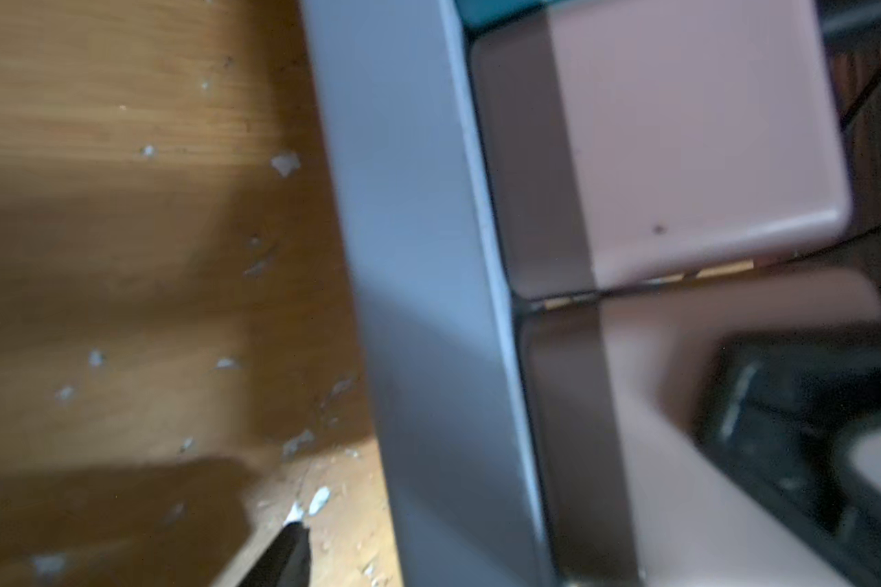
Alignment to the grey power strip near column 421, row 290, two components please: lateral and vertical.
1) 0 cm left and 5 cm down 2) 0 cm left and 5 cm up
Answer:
2) 0 cm left and 5 cm up
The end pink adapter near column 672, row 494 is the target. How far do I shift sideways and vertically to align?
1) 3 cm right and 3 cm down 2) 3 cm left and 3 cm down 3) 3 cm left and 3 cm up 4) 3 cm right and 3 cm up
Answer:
4) 3 cm right and 3 cm up
